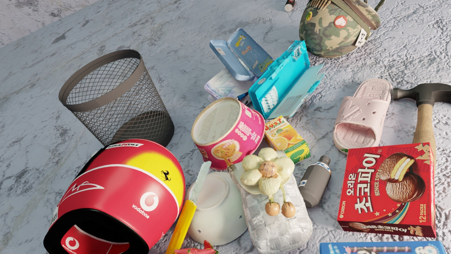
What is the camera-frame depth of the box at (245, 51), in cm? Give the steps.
Edge pixels: (212, 39), (252, 79)
Real size across the view ≈ 15.8 cm
Apparent size = √((252 − 212)² + (79 − 39)²) = 57 px
Focal length ≈ 320 px
Depth = focal length × real size ÷ apparent size = 320 × 15.8 ÷ 57 = 88.7 cm
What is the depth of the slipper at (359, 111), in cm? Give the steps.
Edge pixels: (366, 80), (346, 154)
Real size across the view ≈ 16.4 cm
Apparent size = √((366 − 346)² + (154 − 80)²) = 77 px
Depth = focal length × real size ÷ apparent size = 320 × 16.4 ÷ 77 = 68.2 cm
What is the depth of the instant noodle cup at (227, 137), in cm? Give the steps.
Edge pixels: (203, 159), (263, 117)
Real size across the view ≈ 17.1 cm
Apparent size = √((263 − 203)² + (159 − 117)²) = 73 px
Depth = focal length × real size ÷ apparent size = 320 × 17.1 ÷ 73 = 75.0 cm
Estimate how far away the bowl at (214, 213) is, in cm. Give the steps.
Edge pixels: (217, 171), (217, 245)
Real size across the view ≈ 14.7 cm
Apparent size = 245 − 171 = 74 px
Depth = focal length × real size ÷ apparent size = 320 × 14.7 ÷ 74 = 63.6 cm
